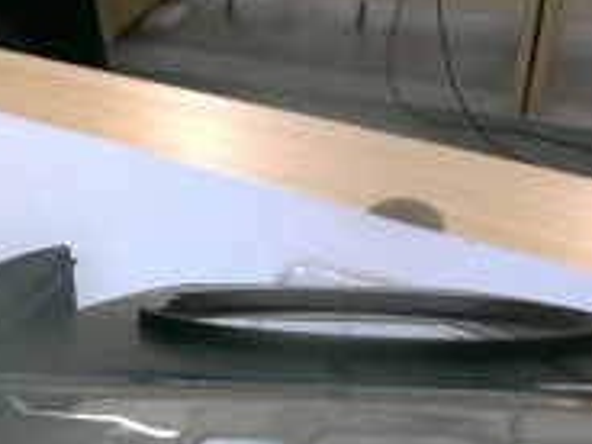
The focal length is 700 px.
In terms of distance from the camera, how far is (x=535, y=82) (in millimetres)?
1525

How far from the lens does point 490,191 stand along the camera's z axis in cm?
43.4

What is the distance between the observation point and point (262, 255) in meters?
0.378

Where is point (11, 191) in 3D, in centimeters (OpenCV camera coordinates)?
(-17.8, -1.9, 43.8)

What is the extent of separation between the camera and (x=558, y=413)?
0.205ft

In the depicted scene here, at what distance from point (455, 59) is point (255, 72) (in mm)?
520

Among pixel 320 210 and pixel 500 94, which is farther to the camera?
pixel 500 94

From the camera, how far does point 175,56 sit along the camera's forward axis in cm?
197.0

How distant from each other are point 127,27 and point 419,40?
2.870ft

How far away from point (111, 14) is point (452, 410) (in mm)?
2139

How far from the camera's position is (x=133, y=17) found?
2.122 m

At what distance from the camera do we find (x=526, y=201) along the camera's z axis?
42.5cm

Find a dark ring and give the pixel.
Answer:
[374,323]

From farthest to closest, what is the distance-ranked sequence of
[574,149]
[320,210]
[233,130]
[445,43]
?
[445,43] → [574,149] → [233,130] → [320,210]

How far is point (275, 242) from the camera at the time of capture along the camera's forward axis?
15.12 inches

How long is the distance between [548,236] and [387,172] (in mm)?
109

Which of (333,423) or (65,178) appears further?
(65,178)

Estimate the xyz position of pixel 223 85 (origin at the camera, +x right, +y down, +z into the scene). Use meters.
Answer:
(-0.189, -0.356, 1.837)
